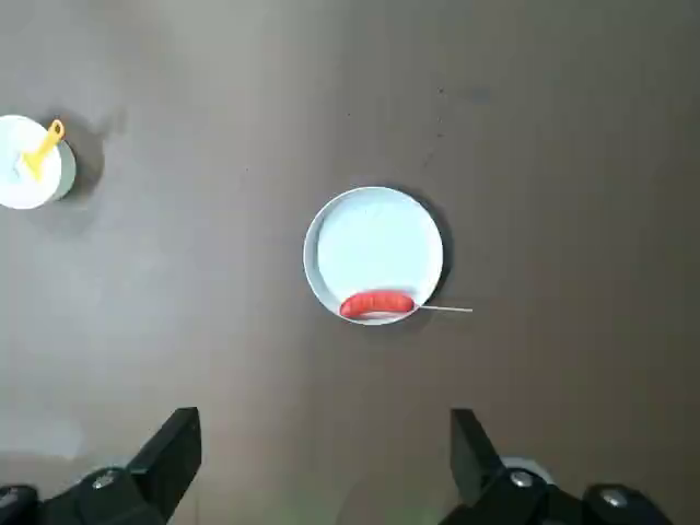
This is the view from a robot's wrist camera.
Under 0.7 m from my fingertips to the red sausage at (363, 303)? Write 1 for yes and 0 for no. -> 1
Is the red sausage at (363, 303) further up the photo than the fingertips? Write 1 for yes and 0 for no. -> 1
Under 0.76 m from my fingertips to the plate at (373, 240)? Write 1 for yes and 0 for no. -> 1
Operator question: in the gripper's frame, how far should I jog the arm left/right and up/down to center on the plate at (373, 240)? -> right: 0.036 m, up: 0.039 m
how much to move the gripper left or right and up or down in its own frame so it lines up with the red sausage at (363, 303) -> right: 0.023 m, down: 0.043 m
